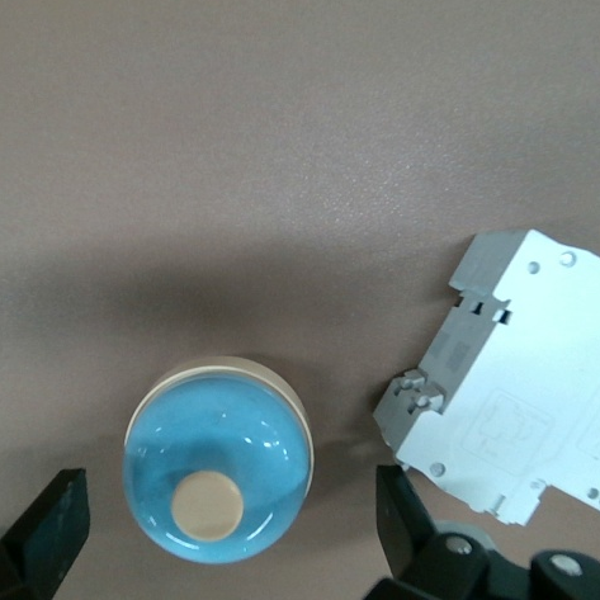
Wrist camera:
Q: What do the fingertips have to move, sideways, up/down and forward/back, to reach the white breaker at (535, 383)?
A: Right 85 mm; up 40 mm; back 27 mm
